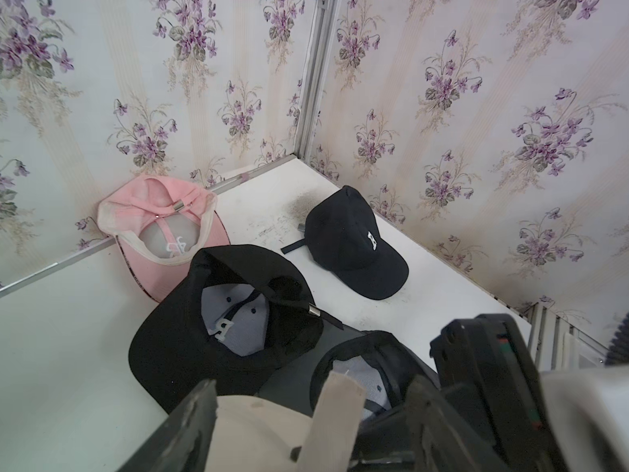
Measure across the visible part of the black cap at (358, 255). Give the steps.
True span ~ 22.6 cm
Endpoints: (321, 202), (387, 297)
Span in pixels = sqrt((387 - 321)**2 + (297 - 202)**2) = 116 px
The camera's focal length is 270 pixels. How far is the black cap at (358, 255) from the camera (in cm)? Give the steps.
Depth = focal length * true span / span in pixels = 270 * 22.6 / 116 = 52.6 cm
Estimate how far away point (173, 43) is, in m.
0.456
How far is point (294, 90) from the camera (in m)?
0.726
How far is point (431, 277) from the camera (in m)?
0.621
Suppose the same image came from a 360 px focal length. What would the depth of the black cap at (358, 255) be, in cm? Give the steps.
Depth = focal length * true span / span in pixels = 360 * 22.6 / 116 = 70.1 cm
